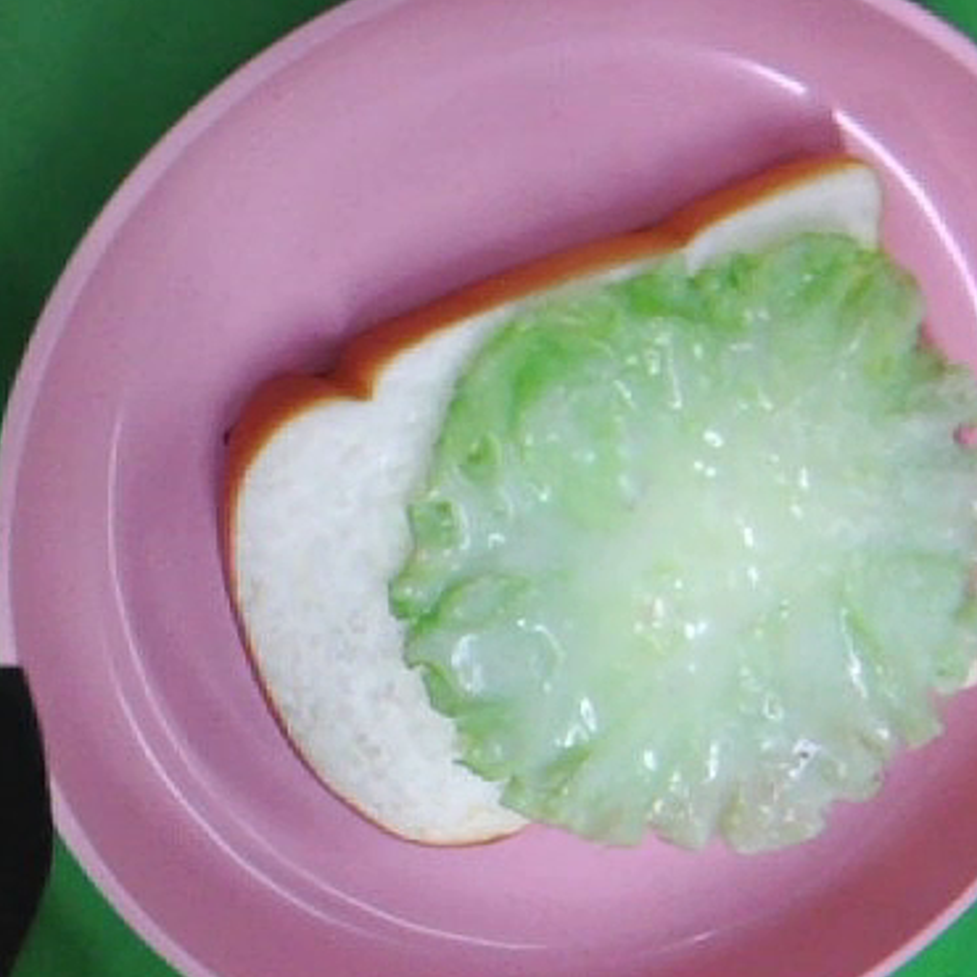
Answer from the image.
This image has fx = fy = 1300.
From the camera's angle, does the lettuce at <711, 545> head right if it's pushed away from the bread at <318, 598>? yes
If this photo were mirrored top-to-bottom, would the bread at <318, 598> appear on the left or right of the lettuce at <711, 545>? left
